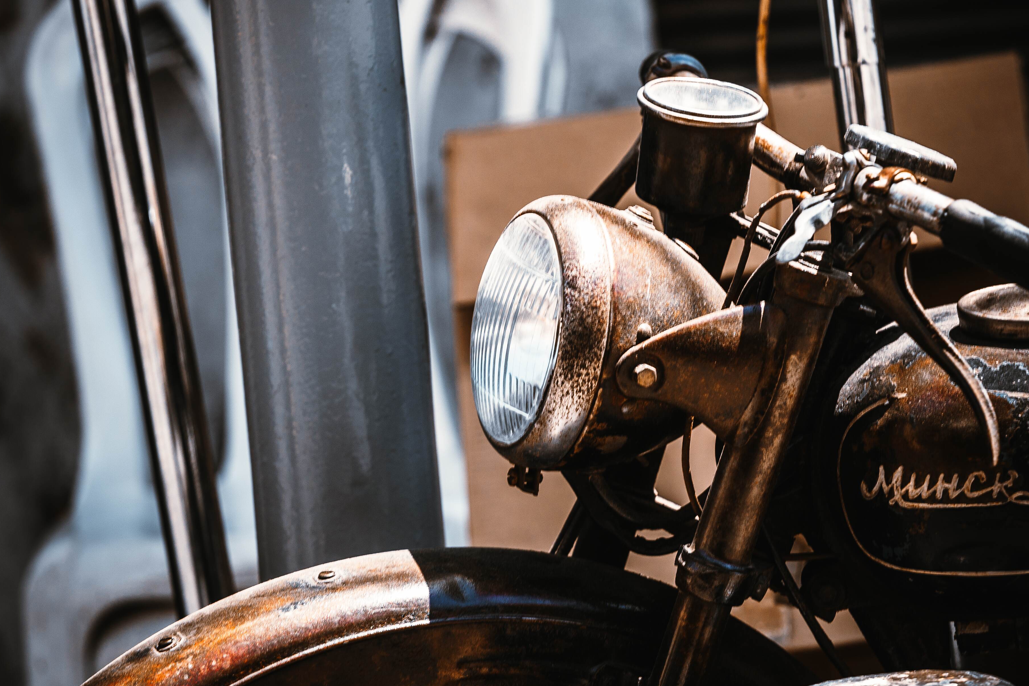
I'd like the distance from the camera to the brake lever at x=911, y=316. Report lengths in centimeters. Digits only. 84.5
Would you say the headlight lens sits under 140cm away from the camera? yes
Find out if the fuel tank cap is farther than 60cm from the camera yes
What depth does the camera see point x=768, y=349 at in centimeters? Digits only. 86.7
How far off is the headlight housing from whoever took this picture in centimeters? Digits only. 85.4
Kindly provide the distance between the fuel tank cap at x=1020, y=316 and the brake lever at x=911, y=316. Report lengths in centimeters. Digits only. 14.8
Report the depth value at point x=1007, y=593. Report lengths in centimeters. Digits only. 91.9
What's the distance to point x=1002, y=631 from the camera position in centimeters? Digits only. 96.8
